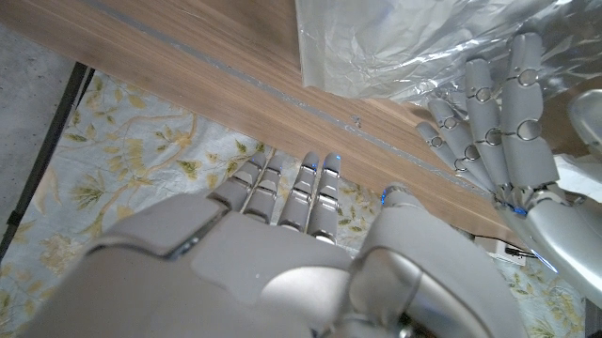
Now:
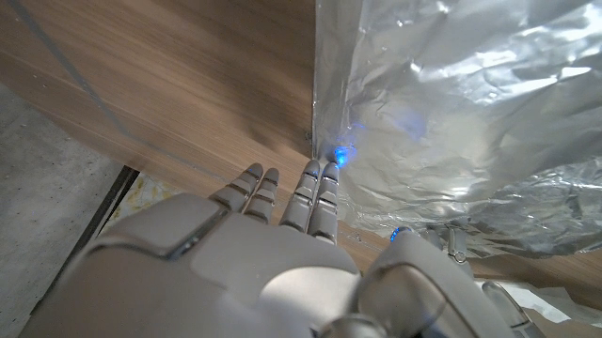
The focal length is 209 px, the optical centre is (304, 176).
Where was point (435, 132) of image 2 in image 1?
out of view
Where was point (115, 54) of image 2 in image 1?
out of view
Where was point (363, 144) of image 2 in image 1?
out of view
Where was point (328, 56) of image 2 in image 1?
out of view
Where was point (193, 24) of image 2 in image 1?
out of view
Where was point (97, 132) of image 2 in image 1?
out of view
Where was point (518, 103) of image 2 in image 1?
out of view
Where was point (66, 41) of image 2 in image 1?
out of view
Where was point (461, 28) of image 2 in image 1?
out of view
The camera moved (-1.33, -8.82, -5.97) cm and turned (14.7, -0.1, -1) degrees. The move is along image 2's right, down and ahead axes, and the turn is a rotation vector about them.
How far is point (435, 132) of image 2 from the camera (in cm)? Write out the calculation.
In image 1: out of view, so can't triangulate
Depth by eye ≈ 13.1 cm
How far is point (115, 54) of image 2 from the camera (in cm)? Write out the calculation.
In image 1: out of view, so can't triangulate
Depth by eye ≈ 18.3 cm
